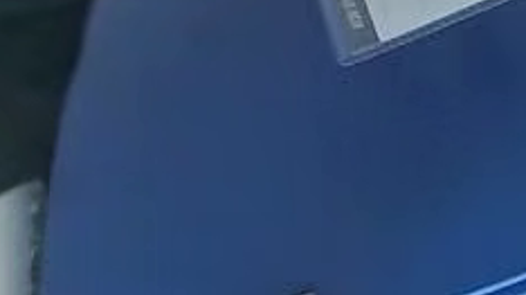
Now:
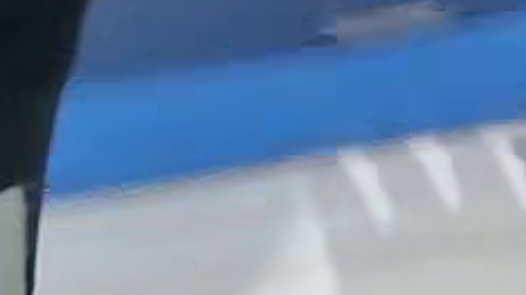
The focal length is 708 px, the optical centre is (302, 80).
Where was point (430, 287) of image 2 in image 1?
out of view
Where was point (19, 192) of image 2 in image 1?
on the gripper
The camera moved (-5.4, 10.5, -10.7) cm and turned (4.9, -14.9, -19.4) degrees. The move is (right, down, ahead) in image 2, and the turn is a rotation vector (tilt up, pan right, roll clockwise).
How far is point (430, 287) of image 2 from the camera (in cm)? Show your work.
Same point in image 1: out of view, so can't triangulate
Estimated depth ≈ 19.1 cm
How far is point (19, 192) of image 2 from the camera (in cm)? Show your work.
Same point in image 1: it moves with the camera, so can't triangulate
Estimated depth ≈ 6.7 cm
